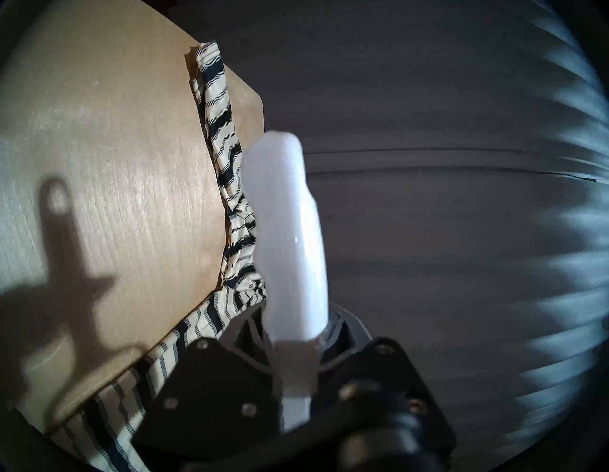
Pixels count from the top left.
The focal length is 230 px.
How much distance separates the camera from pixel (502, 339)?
~39.3 inches
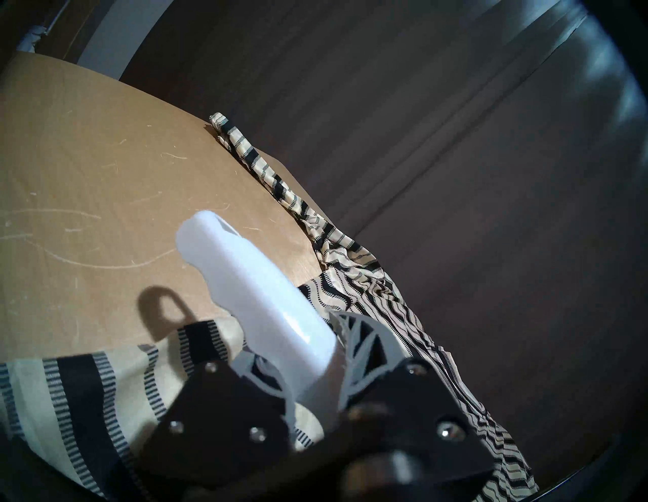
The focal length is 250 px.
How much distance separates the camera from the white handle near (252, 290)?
~3.6 inches
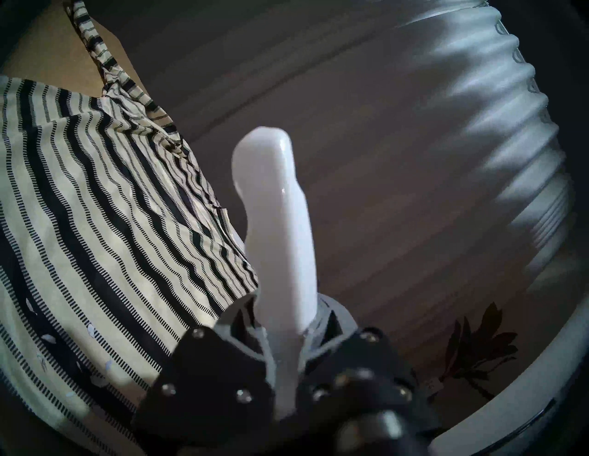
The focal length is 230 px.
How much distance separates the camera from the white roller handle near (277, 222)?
~3.1 inches
